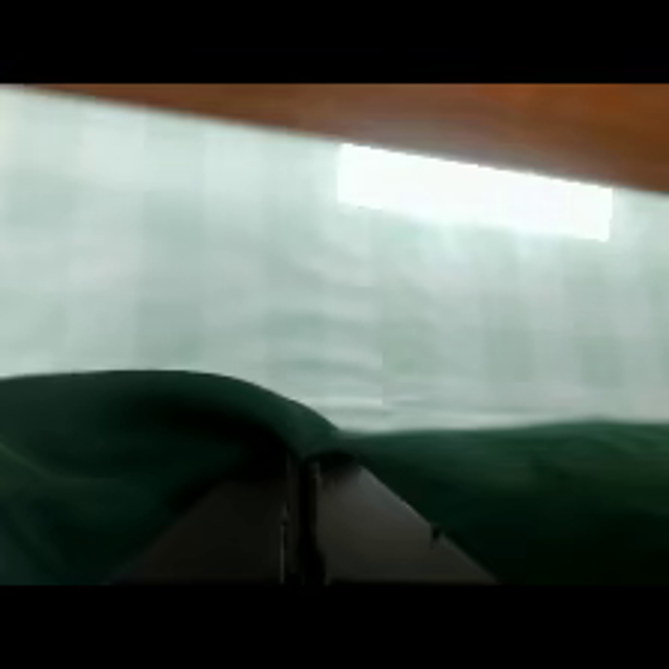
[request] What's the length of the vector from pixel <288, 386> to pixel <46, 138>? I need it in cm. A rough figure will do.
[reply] 22
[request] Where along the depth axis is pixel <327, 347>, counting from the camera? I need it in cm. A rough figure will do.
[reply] 46
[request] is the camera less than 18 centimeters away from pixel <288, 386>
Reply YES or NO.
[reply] NO.
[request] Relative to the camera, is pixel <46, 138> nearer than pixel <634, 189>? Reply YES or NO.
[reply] YES.
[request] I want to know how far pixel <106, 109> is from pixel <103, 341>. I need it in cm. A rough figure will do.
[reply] 16
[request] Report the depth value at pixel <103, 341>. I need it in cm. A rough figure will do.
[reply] 42
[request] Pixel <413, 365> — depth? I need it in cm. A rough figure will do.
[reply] 48
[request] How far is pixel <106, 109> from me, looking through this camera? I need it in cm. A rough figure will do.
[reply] 47
